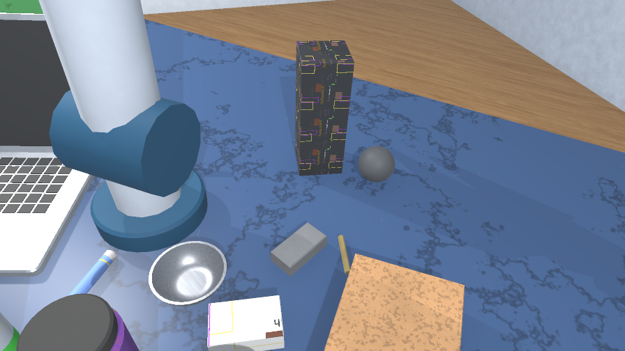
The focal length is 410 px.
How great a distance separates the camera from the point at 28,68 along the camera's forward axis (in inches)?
23.19

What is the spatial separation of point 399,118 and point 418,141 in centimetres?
7.0

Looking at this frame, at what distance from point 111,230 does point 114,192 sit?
0.045 metres

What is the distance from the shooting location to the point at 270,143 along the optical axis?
0.675m

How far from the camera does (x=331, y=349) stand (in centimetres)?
37.5

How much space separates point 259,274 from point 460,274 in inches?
9.54

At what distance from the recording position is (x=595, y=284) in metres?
0.494

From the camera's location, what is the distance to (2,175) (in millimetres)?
577

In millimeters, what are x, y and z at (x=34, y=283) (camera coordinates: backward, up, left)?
(-467, -124, 317)

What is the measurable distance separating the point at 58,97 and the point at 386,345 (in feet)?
1.849

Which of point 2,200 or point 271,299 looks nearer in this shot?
point 271,299

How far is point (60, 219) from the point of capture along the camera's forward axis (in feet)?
1.718

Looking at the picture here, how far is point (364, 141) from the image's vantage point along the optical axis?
0.690m

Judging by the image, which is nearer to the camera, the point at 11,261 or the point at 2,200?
the point at 11,261

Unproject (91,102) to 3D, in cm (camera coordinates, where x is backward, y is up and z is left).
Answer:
(-39.6, 7.1, 21.4)

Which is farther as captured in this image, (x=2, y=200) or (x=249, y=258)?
(x=2, y=200)

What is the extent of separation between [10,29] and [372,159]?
0.542 meters

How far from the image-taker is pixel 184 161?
0.483 meters

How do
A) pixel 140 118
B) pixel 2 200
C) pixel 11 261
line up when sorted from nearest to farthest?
pixel 140 118, pixel 11 261, pixel 2 200

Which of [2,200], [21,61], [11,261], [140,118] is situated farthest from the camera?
[21,61]

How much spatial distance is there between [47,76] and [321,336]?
528 millimetres

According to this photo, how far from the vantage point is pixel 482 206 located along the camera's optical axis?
58.5 cm

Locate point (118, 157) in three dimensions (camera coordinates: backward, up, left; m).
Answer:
(-0.416, 0.018, 0.197)
